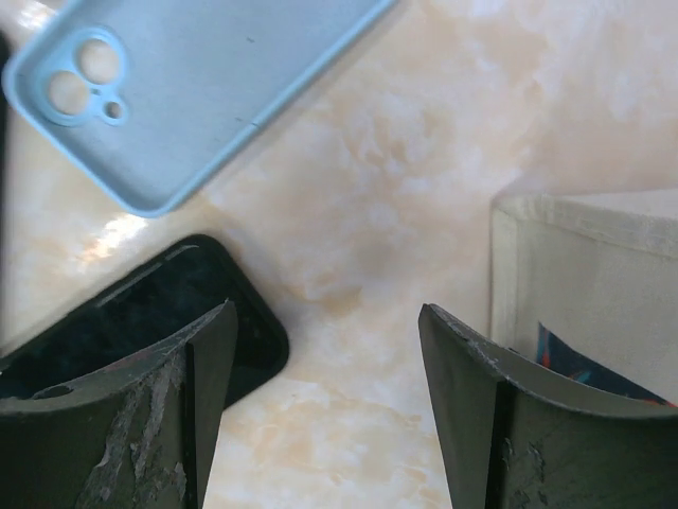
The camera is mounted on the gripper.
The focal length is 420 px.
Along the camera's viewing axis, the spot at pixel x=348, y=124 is 18.3 centimetres out.
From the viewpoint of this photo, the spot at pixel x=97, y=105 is 16.4 centimetres away.
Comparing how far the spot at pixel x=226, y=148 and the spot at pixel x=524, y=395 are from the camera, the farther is the spot at pixel x=226, y=148.
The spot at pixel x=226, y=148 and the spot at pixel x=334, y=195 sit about 5.1 centimetres from each other.
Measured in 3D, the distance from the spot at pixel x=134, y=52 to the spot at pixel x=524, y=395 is 17.8 centimetres.
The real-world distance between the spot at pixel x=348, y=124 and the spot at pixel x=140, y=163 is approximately 8.9 centimetres.
